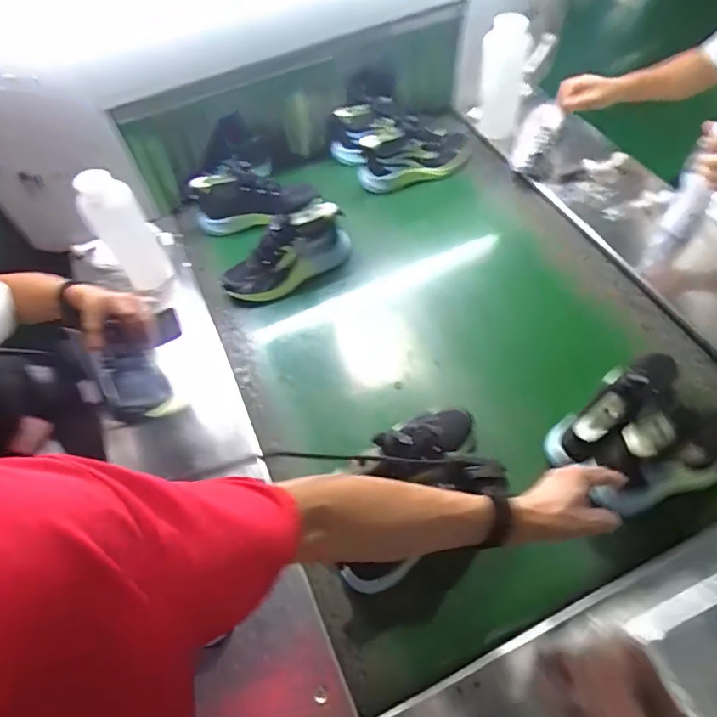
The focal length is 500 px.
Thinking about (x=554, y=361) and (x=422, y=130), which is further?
(x=554, y=361)

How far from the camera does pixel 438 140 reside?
1.15 meters

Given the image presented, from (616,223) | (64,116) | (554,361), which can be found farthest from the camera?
(554,361)

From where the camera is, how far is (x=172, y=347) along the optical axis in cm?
110.9

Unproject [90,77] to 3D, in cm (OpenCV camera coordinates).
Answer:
(-66.7, -69.8, 125.2)

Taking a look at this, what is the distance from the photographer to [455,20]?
1.10 m

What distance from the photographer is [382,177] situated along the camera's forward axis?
1.18 metres

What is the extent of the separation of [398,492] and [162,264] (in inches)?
35.85

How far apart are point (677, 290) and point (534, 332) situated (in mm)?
321

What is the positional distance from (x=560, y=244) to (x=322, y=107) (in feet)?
2.07

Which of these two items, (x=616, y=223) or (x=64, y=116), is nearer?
(x=64, y=116)

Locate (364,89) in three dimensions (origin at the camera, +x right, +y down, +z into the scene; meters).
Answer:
(0.013, -0.626, 1.172)

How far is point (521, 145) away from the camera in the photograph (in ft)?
3.68

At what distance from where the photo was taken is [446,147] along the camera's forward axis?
3.805ft

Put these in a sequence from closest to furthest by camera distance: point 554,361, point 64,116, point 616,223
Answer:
point 64,116 → point 616,223 → point 554,361

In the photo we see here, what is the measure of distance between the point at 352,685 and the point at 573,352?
892 millimetres

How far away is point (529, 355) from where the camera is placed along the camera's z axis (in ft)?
4.33

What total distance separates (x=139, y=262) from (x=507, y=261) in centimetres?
86.1

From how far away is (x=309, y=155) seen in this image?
50.52 inches

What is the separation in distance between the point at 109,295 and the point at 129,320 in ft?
0.20

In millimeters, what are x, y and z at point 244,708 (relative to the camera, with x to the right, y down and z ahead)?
(-148, 452, 650)

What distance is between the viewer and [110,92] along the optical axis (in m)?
1.28

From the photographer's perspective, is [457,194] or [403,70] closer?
[457,194]
